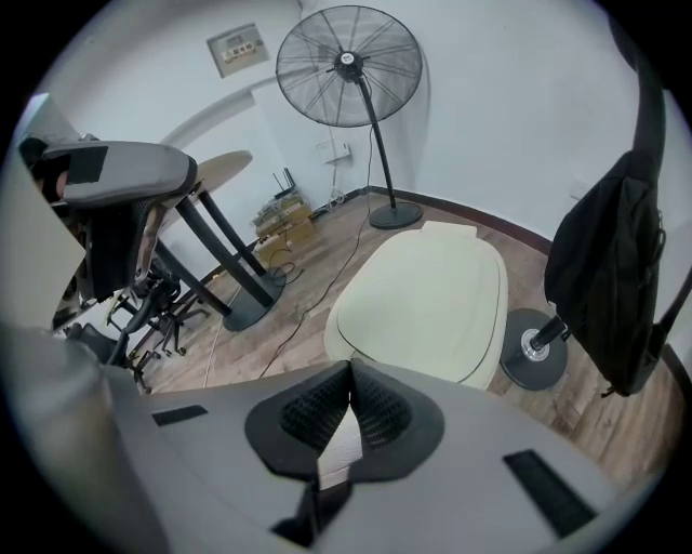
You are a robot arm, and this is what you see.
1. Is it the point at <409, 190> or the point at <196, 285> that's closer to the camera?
The point at <196, 285>
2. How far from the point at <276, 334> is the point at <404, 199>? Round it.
~152 cm
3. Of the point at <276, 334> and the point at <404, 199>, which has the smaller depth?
The point at <276, 334>
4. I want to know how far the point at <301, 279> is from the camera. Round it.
~109 cm
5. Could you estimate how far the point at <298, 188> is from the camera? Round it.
~155 cm
